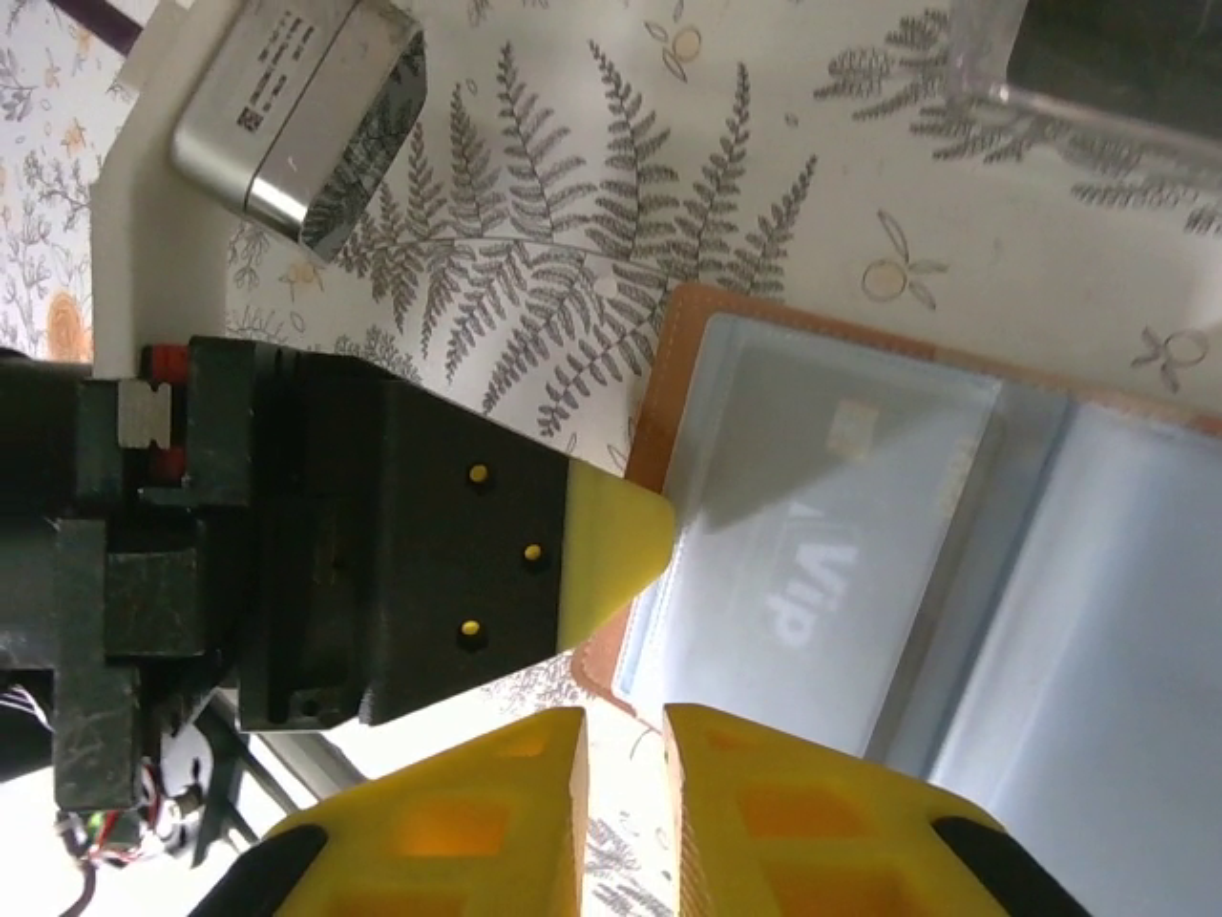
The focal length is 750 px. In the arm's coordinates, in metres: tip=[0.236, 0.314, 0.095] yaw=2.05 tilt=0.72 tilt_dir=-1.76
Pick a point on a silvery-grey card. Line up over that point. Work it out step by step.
Silvery-grey card: pixel (812, 545)
Going straight down, the gripper lands at: (817, 625)
Gap right in the picture ≈ -0.001 m
Gap up in the picture ≈ 0.016 m
Picture right, in the arm's axes = (cos(yaw), sin(yaw)) = (cos(2.05), sin(2.05)) = (-0.461, 0.887)
Picture up, in the arm's axes = (-sin(yaw), cos(yaw)) = (-0.887, -0.461)
Move = gap right × picture right + gap up × picture up = -0.001 × (-0.461, 0.887) + 0.016 × (-0.887, -0.461) = (-0.014, -0.008) m
Target = tip + move = (0.236, 0.314) + (-0.014, -0.008) = (0.222, 0.306) m
Length of the move = √((-0.014)² + (-0.008)²) = 0.016 m
Lined up to begin with (within 0.02 m)? 0.016 < 0.02, so yes
